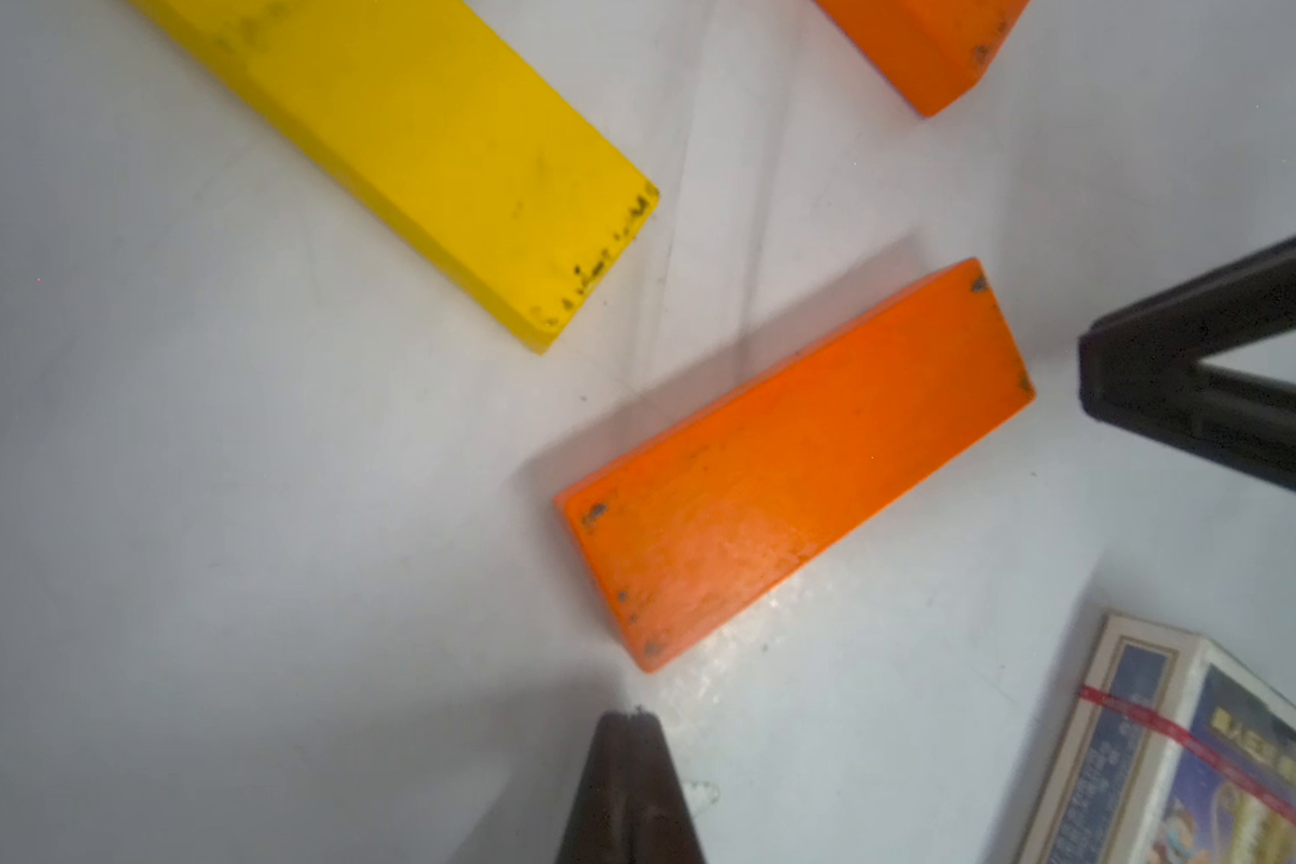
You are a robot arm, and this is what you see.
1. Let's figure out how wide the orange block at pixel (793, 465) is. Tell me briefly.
Probably around 29 millimetres.
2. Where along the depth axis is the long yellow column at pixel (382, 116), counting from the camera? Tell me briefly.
Approximately 80 millimetres.
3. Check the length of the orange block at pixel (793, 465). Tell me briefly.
Roughly 85 millimetres at its longest.
